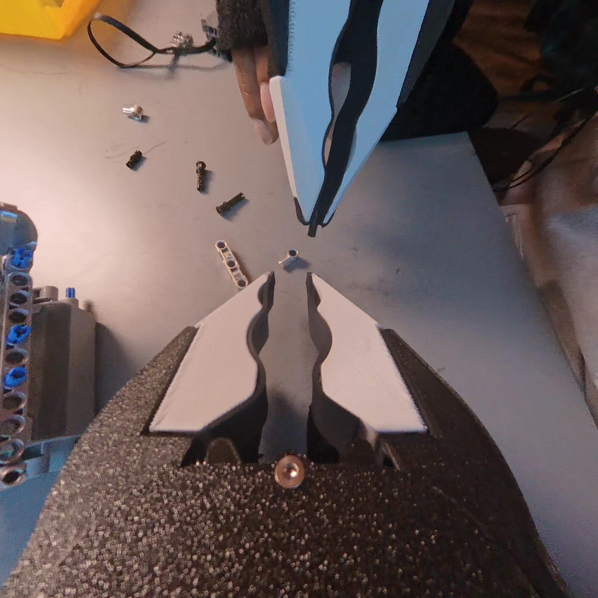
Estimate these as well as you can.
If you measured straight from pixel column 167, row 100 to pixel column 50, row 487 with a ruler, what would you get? About 0.294 m.
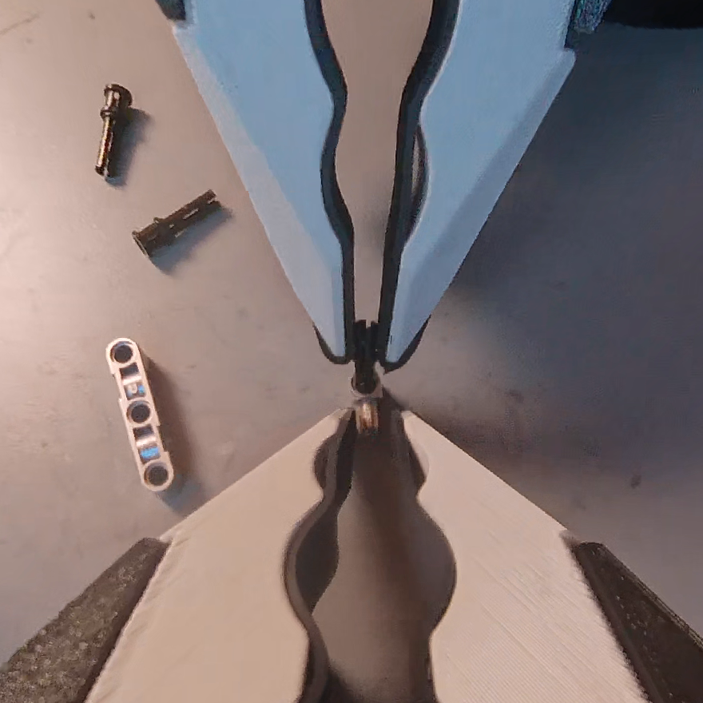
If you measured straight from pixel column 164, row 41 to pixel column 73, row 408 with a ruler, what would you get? About 0.113 m.
